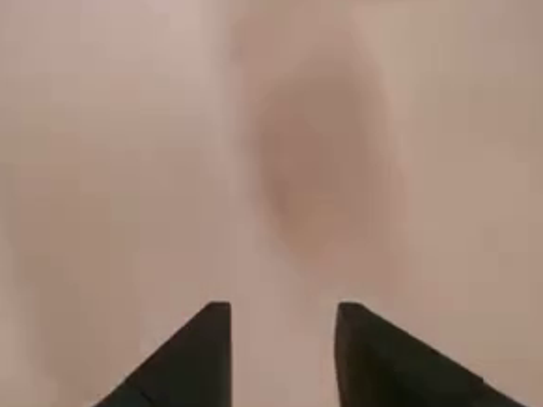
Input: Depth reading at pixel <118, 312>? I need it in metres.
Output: 0.178 meters
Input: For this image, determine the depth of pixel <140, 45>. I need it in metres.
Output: 0.171 meters
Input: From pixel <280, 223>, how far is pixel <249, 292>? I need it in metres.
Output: 0.023 meters
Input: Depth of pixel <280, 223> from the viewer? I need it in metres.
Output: 0.183 meters
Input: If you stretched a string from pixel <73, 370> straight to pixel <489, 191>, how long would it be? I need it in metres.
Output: 0.140 meters
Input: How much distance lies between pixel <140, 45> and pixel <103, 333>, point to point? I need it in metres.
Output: 0.085 meters
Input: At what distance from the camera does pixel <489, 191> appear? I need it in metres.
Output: 0.193 meters
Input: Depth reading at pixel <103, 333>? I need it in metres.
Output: 0.178 meters
